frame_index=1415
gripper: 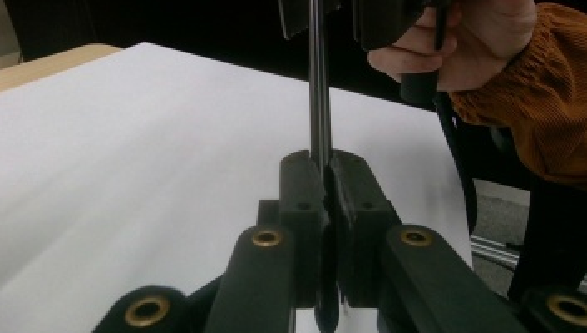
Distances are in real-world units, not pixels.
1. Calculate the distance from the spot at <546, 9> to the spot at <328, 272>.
30.1 cm
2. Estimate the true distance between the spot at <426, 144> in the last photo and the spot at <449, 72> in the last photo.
16.2 cm
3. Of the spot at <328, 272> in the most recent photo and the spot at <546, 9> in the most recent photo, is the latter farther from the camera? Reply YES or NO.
YES
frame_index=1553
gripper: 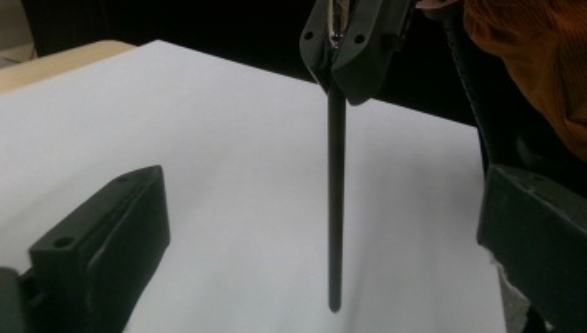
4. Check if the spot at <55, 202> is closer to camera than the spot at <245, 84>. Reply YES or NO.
YES
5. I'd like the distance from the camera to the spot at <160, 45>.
55.1 cm
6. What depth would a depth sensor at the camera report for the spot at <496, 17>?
23.1 cm
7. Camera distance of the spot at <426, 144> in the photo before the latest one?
42.5 cm
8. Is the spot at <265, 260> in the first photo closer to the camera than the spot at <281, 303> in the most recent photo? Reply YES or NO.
YES
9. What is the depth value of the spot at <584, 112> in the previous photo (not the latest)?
27.3 cm
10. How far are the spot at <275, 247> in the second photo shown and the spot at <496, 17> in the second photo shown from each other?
21.3 cm
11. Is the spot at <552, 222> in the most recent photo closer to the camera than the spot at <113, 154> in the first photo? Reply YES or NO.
YES
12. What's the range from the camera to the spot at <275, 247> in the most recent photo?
26.0 cm
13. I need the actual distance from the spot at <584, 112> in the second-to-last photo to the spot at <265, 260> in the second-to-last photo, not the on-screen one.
31.2 cm
